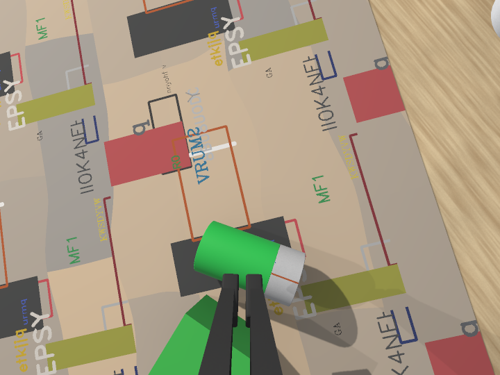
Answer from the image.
What vertical correction in the tool frame aligns the tool tip with the cube at [194, 341]?
In the gripper frame, the vertical correction needed to align with the cube at [194, 341] is 1.3 in down.
How much further along its pointing direction must the tool tip go to reach the level of the battery at [250, 259]?
The approach depth from the fingertips to the battery at [250, 259] is about 0.8 in.
Side of the cube at [194, 341] with respect to the end effector: left or right?
Compared with the jaws, the cube at [194, 341] is off to the left.
Is the spot at [416, 34] on the gripper's right or left side?
For alignment with the spot at [416, 34], the direction of travel is right.
